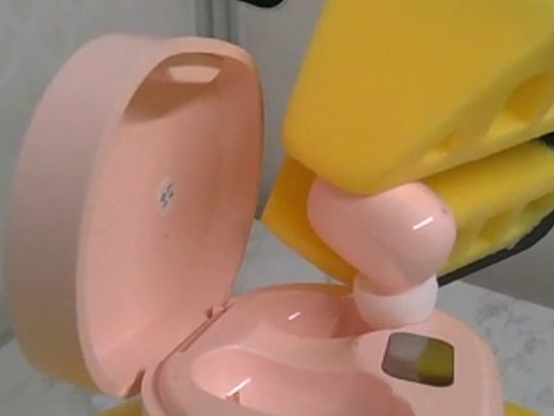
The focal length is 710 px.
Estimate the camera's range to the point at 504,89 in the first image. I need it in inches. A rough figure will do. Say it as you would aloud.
Three inches
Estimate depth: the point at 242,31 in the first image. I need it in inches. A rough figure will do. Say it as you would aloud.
Thirty-two inches
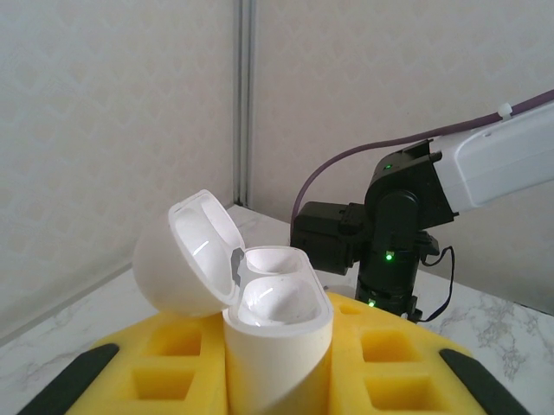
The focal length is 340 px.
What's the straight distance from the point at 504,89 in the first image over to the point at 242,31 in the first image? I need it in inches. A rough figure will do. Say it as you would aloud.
Twenty-nine inches
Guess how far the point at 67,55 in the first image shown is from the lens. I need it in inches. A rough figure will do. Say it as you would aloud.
Twenty-five inches
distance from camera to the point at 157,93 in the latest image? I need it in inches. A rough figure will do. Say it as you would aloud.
Twenty-three inches
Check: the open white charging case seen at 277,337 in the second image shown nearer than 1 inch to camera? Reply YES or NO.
NO
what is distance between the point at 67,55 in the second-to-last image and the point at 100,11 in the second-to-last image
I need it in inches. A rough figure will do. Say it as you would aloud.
Two inches
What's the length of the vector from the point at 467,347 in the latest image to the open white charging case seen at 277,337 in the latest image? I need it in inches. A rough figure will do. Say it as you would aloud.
Twenty-two inches
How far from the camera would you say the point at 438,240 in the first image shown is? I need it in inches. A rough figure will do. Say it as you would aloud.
Four inches
